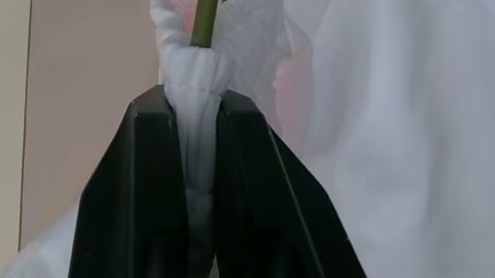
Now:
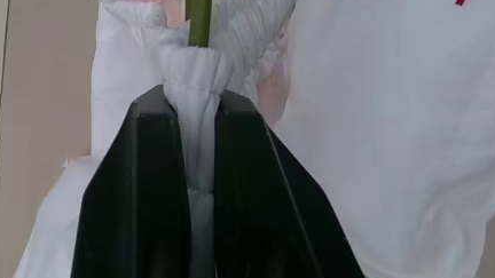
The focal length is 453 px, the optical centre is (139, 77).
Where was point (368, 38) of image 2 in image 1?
[421, 30]
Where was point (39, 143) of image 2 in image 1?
[71, 127]
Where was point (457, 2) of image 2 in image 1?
out of view
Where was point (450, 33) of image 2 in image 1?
out of view
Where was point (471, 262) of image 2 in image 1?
out of view
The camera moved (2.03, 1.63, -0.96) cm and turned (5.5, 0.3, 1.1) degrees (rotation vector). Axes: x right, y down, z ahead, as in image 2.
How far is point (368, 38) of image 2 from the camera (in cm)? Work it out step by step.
In image 1: (421, 30)
Lens distortion: small
Without the rotation = (421, 30) rotated by (-5.5, -0.3, -1.1) degrees = (416, 68)
Shift in x = 416 - 368 = 48 px
Pixels from centre = 416 - 139 = 277 px
Depth = (focal length * move right - pixels from centre * move ahead) / shift = (453 * 2.03 - 277 * (-0.96)) / 48 = (919.59 - (-265.92)) / 48 = 1185.51 / 48 = 24.7 cm
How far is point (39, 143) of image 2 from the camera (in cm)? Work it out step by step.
In image 1: (71, 127)
Lens distortion: small
Without the rotation = (71, 127) rotated by (-5.5, -0.3, -1.1) degrees = (69, 173)
Shift in x = 69 - 39 = 30 px
Pixels from centre = 69 - 139 = -70 px
Depth = (focal length * move right - pixels from centre * move ahead) / shift = (453 * 2.03 - (-70) * (-0.96)) / 30 = (919.59 - 67.2) / 30 = 852.39 / 30 = 28.4 cm
